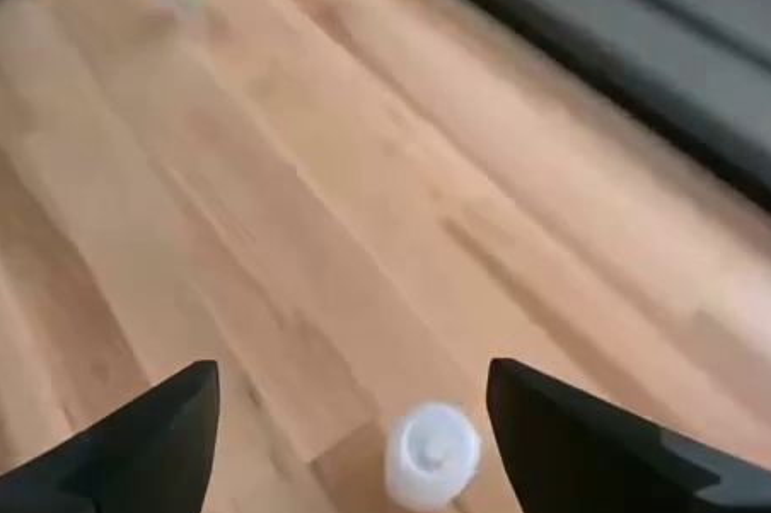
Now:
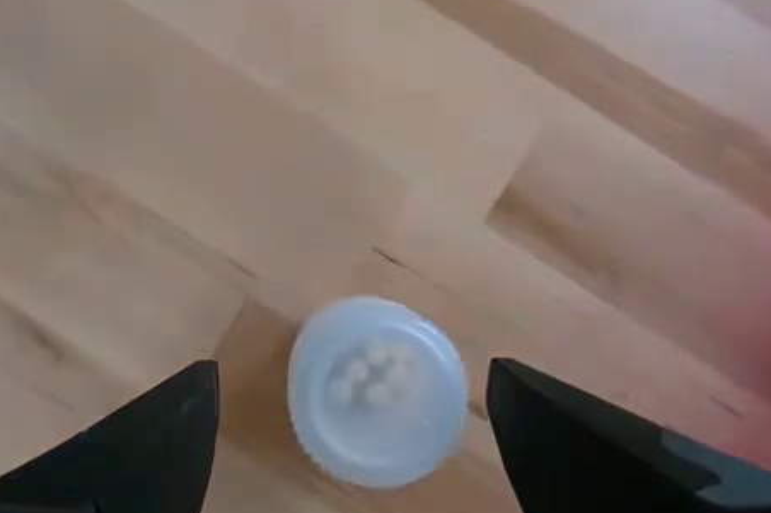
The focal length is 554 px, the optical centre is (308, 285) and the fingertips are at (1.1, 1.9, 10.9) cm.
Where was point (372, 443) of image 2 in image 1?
[430, 461]
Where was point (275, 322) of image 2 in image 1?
[380, 436]
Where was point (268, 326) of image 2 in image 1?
[378, 438]
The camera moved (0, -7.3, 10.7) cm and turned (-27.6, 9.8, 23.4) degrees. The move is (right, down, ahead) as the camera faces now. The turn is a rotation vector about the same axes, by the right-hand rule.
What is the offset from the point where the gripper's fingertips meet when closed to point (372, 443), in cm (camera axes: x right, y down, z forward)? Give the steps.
Same point in image 1: (430, 461)
Lens distortion: small
Without the rotation = (430, 461) rotated by (27.6, -9.8, -23.4) degrees = (336, 152)
Parallax in y = 152 - 443 = -291 px
Pixels from centre = 152 - 285 = -133 px
Depth = (focal length · move down - pixels from centre · move ahead) / parallax = (554 · (-7.3) - (-133) · 10.7) / (-291) = (-4044.2 - (-1423.1)) / (-291) = -2621.1 / (-291) = 9.0 cm
Right of the camera = (x - centre x) · depth / focal length = (372 - 308) · 9.0 / 554 = 1.0 cm
Down from the camera = (y - centre y) · depth / focal length = (443 - 285) · 9.0 / 554 = 2.6 cm
From the fingertips = (right, down, depth) - fingertips = (1.0, 2.6, 9.0) - (1.1, 1.9, 10.9) = (-0.1, 0.7, -1.9) cm
Would closing now pinch that exact spot? yes
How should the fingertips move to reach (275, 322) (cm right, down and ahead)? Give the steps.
Same point in image 1: (380, 436)
Lens distortion: small
Without the rotation = (380, 436) rotated by (27.6, -9.8, -23.4) degrees = (284, 149)
Parallax in y = 149 - 322 = -173 px
Pixels from centre = 149 - 285 = -136 px
Depth = (focal length · move down - pixels from centre · move ahead) / parallax = (554 · (-7.3) - (-136) · 10.7) / (-173) = (-4044.2 - (-1455.2)) / (-173) = -2589 / (-173) = 15.0 cm
Right of the camera = (x - centre x) · depth / focal length = (275 - 308) · 15.0 / 554 = -0.9 cm
Down from the camera = (y - centre y) · depth / focal length = (322 - 285) · 15.0 / 554 = 1.0 cm
From the fingertips = (right, down, depth) - fingertips = (-0.9, 1.0, 15.0) - (1.1, 1.9, 10.9) = (-2.0, -0.9, 4.1) cm
Would closing now pinch that exact spot? no
